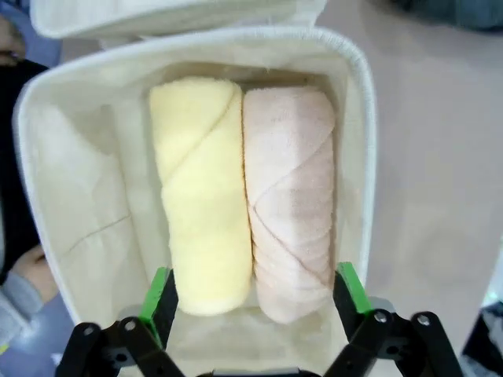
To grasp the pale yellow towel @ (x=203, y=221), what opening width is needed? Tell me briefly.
About 2.8 in, judging by the image.
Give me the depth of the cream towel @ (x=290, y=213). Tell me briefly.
Around 8.9 in.
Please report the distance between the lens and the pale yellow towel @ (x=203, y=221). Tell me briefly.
Around 9.0 in.
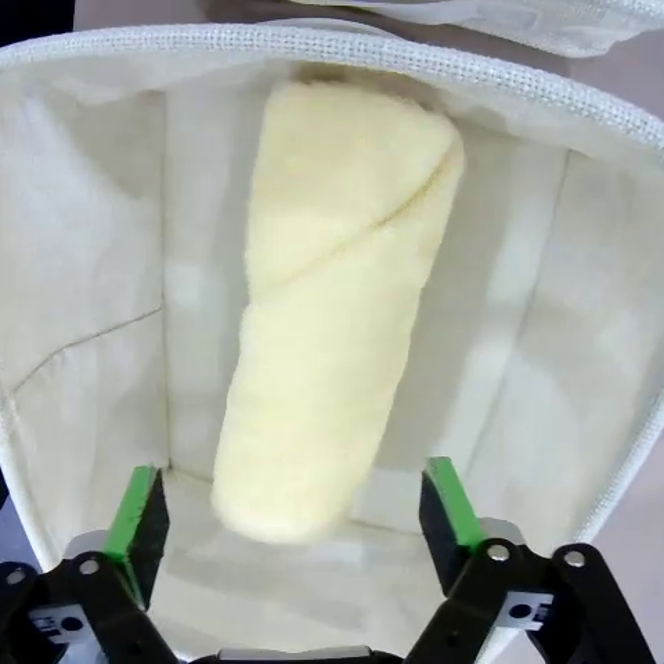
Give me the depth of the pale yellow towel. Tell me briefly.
Around 7.2 in.
